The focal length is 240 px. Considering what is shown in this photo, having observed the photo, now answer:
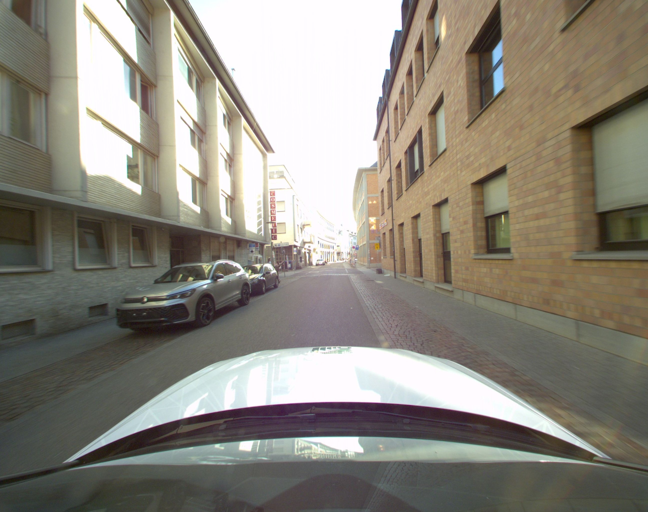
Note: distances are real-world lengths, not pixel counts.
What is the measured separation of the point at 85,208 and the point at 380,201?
2010cm

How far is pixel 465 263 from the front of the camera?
24.7ft

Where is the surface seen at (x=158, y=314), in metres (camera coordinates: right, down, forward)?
(-3.70, 1.28, 5.28)

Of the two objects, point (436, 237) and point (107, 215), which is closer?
point (107, 215)

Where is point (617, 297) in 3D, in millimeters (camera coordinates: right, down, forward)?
(4080, 603, 3425)

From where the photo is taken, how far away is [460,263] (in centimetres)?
784

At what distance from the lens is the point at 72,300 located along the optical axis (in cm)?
624

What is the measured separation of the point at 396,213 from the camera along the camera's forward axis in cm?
1614

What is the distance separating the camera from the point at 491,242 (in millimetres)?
6857

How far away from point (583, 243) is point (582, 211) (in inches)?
21.0

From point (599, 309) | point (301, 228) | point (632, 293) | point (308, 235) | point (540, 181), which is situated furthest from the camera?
point (308, 235)

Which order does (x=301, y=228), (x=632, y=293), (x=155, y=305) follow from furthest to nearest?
(x=301, y=228)
(x=155, y=305)
(x=632, y=293)

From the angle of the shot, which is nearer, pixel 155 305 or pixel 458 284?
pixel 155 305

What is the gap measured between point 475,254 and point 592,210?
313cm

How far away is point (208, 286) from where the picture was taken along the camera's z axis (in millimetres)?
6261

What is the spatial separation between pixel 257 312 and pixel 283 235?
92.5 ft

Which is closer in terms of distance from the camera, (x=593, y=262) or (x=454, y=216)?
(x=593, y=262)

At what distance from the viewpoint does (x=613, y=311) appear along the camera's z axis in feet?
11.4

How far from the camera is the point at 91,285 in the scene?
266 inches

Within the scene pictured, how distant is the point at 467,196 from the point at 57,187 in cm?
1087

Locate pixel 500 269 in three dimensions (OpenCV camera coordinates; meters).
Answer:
(4.17, 0.37, 5.88)

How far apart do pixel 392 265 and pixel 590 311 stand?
1427 centimetres

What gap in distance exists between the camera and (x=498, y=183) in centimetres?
629
